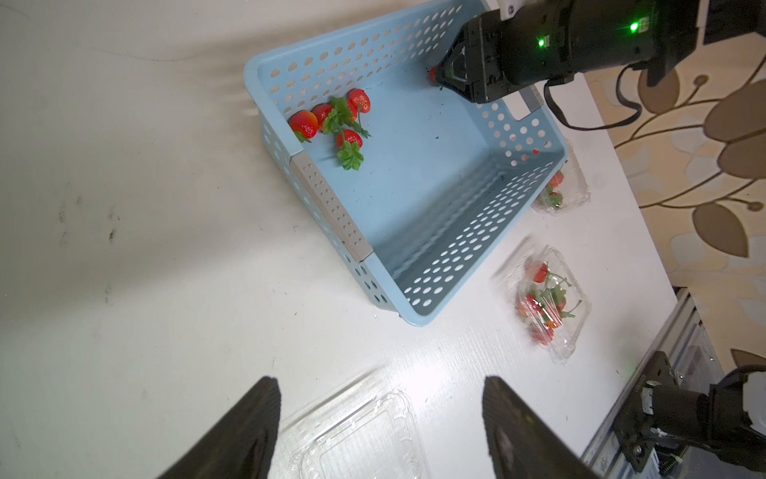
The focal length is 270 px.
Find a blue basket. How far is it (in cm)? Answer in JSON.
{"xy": [413, 216], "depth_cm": 30.3}
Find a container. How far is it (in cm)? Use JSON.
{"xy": [565, 193], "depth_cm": 37.8}
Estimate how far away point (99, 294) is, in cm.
18.3
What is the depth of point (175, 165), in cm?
21.5
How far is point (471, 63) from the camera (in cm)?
26.0
